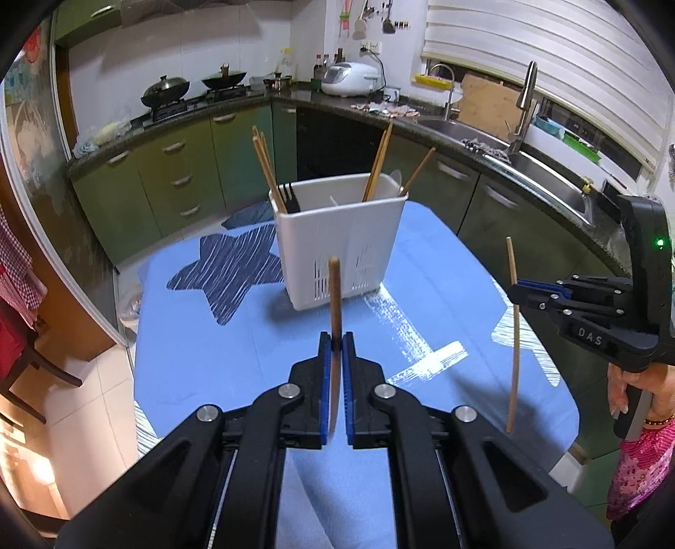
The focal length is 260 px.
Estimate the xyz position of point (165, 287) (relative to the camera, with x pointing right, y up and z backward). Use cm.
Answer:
(-28.1, -1.7, -36.3)

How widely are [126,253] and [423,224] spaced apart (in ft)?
5.544

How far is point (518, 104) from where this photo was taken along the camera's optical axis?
55.6 cm

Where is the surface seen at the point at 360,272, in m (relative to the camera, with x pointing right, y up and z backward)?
(0.032, 0.007, -0.332)

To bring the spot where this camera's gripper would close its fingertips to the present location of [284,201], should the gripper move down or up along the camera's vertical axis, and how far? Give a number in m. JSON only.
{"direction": "up", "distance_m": 0.118}

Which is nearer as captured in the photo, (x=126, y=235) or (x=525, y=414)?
(x=525, y=414)

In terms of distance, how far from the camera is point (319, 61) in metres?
1.324

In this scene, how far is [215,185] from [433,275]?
1.505 m

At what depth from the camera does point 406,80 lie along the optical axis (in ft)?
3.724

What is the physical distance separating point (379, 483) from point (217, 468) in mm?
239

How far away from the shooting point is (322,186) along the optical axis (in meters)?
0.286

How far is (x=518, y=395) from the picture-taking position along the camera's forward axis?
0.263 meters

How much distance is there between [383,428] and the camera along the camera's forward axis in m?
0.064

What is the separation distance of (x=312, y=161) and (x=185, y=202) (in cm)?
82.5

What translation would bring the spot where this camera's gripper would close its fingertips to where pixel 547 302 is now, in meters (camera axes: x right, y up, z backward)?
(0.174, 0.014, -0.028)

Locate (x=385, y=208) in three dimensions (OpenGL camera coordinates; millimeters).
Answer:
(53, 72, -263)

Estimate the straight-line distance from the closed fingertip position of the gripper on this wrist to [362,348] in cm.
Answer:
19.8

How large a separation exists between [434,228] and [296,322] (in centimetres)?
33.9

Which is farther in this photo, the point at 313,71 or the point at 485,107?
the point at 313,71

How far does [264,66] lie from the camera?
148.8cm

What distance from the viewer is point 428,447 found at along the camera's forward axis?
2.01 inches

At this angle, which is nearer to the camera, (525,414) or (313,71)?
(525,414)

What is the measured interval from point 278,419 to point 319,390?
0.78 inches

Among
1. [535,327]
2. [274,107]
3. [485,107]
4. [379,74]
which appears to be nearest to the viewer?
[535,327]

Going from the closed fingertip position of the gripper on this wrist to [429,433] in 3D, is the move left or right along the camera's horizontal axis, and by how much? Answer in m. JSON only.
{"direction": "right", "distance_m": 0.025}

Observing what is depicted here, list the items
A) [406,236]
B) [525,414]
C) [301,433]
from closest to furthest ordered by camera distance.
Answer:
1. [301,433]
2. [525,414]
3. [406,236]

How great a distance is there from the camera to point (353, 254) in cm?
30.1
